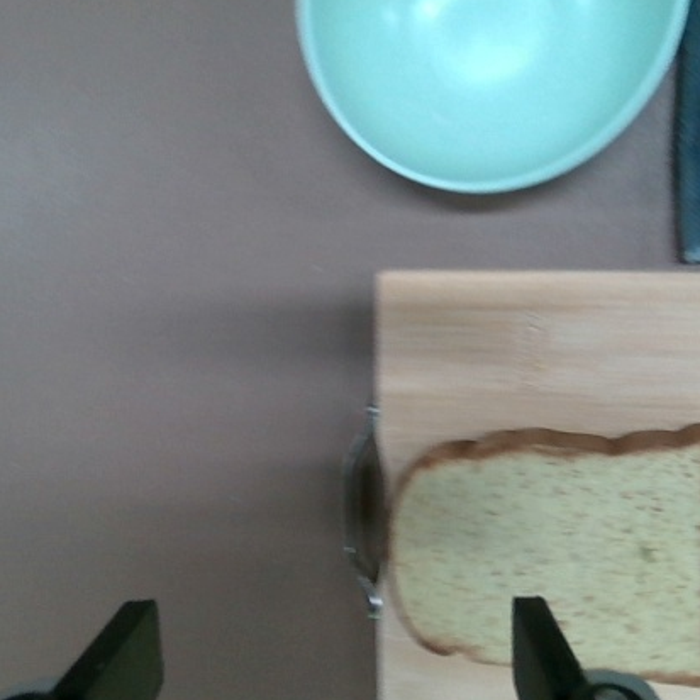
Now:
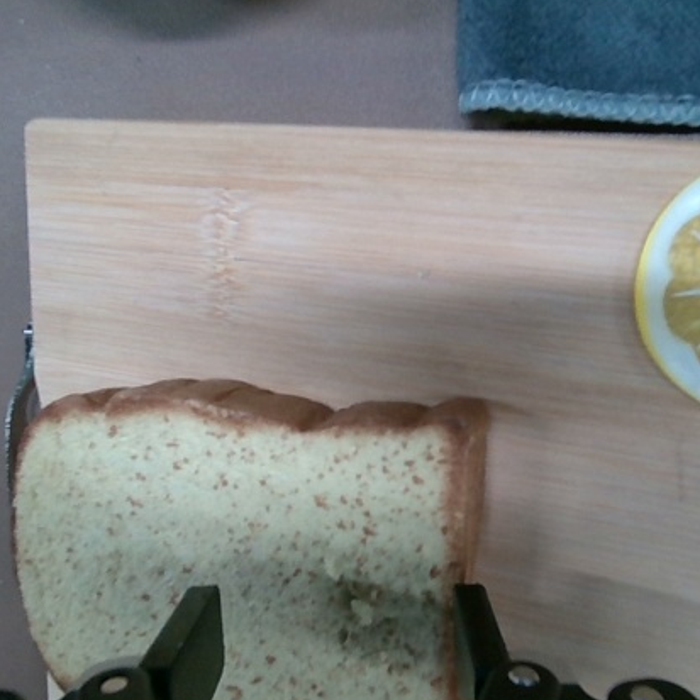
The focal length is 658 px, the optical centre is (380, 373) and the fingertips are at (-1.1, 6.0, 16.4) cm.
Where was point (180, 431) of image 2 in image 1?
[526, 464]
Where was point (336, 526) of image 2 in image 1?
[635, 508]
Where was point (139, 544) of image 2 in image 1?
[493, 539]
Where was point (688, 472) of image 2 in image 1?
out of view
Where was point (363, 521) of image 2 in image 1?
[653, 503]
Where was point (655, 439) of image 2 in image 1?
out of view
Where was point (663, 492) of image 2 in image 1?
out of view
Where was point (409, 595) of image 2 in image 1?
[684, 543]
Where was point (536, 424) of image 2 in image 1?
out of view
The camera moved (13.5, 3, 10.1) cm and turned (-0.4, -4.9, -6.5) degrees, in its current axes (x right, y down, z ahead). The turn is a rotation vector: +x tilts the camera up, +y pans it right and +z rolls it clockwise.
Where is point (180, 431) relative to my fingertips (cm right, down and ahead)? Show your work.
Match in image 1: (526, 464)
Lens distortion: small
With the camera's turn undone = (526, 464) rotated by (0.4, 4.9, 6.5) degrees = (575, 481)
Parallax in x = 575 - 180 = 395 px
Pixels from centre = 575 - 380 = 195 px
Depth = (focal length * move right - pixels from centre * move ahead) / parallax = (658 * 13.5 - 195 * 10.1) / 395 = (8883 - 1969.5) / 395 = 6913.5 / 395 = 17.5 cm
Right of the camera = (x - centre x) * depth / focal length = (180 - 380) * 17.5 / 658 = -5.3 cm
Down from the camera = (y - centre y) * depth / focal length = (431 - 373) * 17.5 / 658 = 1.5 cm
Offset = (right, down, depth) - fingertips = (-5.3, 1.5, 17.5) - (-1.1, 6.0, 16.4) = (-4.2, -4.5, 1.1) cm
Between the fingers? no
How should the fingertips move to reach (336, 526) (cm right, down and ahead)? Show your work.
Match in image 1: (635, 508)
Lens distortion: small
With the camera's turn undone = (635, 508) rotated by (0.4, 4.9, 6.5) degrees = (684, 540)
Parallax in x = 684 - 336 = 348 px
Pixels from centre = 684 - 380 = 304 px
Depth = (focal length * move right - pixels from centre * move ahead) / parallax = (658 * 13.5 - 304 * 10.1) / 348 = (8883 - 3070.4) / 348 = 5812.6 / 348 = 16.7 cm
Right of the camera = (x - centre x) * depth / focal length = (336 - 380) * 16.7 / 658 = -1.1 cm
Down from the camera = (y - centre y) * depth / focal length = (526 - 373) * 16.7 / 658 = 3.9 cm
Offset = (right, down, depth) - fingertips = (-1.1, 3.9, 16.7) - (-1.1, 6.0, 16.4) = (0.0, -2.1, 0.3) cm
Between the fingers? no
